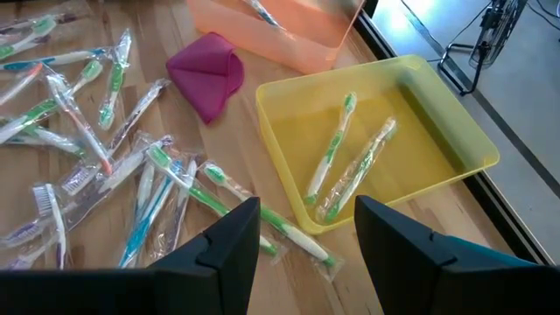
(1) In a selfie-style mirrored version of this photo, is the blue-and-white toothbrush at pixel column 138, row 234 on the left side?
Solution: No.
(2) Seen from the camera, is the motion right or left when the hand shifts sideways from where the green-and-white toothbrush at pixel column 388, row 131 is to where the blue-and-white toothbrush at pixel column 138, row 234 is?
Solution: Left.
